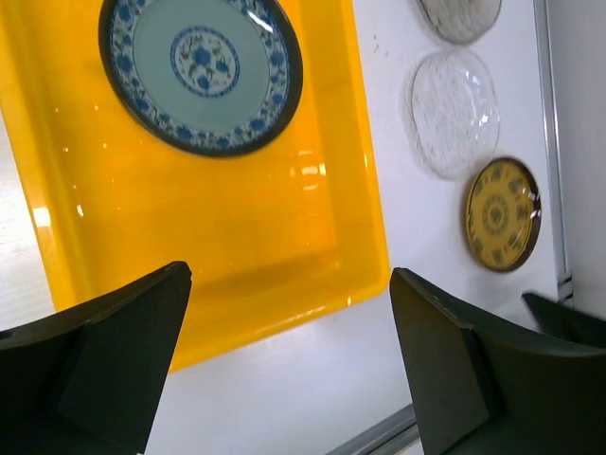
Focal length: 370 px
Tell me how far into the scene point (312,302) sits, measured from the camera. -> ~0.30 m
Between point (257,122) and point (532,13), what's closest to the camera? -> Point (257,122)
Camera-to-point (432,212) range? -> ~0.44 m
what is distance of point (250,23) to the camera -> ~0.30 m
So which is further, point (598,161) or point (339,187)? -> Point (598,161)
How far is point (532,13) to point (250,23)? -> ~0.44 m
